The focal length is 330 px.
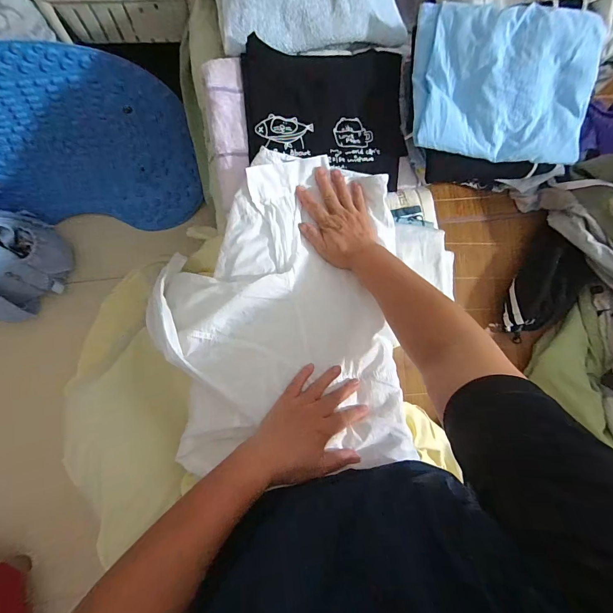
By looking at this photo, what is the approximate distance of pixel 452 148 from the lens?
512 millimetres

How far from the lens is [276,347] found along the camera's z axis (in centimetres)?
44.2

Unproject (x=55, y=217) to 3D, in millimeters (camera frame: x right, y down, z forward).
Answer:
(-709, -250, 944)

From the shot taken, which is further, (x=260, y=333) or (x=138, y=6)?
(x=138, y=6)

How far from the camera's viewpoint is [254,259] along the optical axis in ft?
1.587

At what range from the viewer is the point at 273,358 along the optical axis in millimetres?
436

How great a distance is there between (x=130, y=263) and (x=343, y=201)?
83.6 centimetres

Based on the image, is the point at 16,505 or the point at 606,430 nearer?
the point at 606,430

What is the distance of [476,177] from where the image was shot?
62.8cm

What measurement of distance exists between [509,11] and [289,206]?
413 mm

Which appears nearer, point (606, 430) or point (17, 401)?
point (606, 430)

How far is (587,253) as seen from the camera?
57.6cm

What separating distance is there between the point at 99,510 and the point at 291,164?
21.05 inches

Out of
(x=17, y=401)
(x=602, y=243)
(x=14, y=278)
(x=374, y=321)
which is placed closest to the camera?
(x=374, y=321)

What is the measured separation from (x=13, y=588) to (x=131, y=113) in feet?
3.579

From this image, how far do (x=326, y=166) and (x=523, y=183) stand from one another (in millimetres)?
356

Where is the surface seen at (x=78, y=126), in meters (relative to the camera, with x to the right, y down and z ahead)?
(-0.512, -0.403, 0.749)

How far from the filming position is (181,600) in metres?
0.284

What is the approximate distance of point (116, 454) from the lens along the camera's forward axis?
41.9cm

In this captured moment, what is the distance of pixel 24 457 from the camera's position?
1164mm

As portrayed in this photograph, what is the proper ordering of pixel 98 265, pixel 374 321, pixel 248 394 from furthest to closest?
1. pixel 98 265
2. pixel 374 321
3. pixel 248 394

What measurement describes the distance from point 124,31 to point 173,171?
1.001 ft

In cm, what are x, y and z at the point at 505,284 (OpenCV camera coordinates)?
(36.4, -4.1, 61.1)
